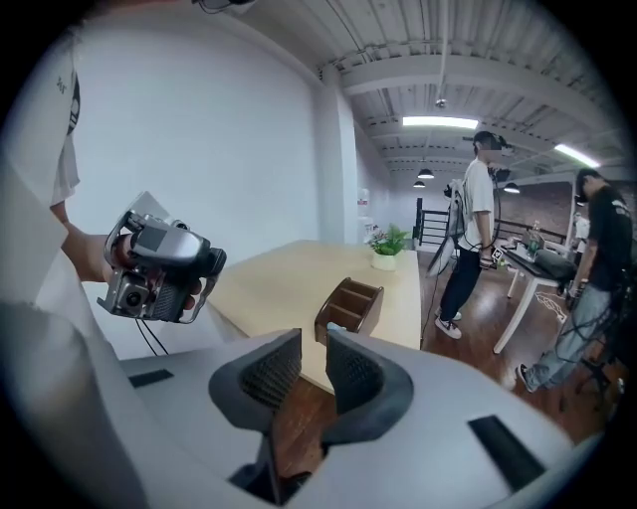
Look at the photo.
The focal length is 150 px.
Depth estimate for the spot at pixel [374, 276], please. -> It's 0.64 m away.
Please estimate how far the spot at pixel [211, 331] lies from the spot at pixel [296, 253]. -> Best guess: 0.77 m.
Which has the lower depth value, the spot at pixel [296, 253] or the spot at pixel [339, 128]? -> The spot at pixel [296, 253] is closer to the camera.
Measure how far the spot at pixel [374, 276] and the spot at pixel [293, 157] are from each other. -> That's roughly 1.23 m.
The spot at pixel [211, 331] nearer to the lens than the spot at pixel [217, 311]? Write 1 for yes and 0 for no. -> 0
For this image, determine the depth of the spot at pixel [342, 281]. -> It's 0.38 m away.
Estimate how far from the lens the spot at pixel [293, 157] is. -> Approximately 1.21 m.
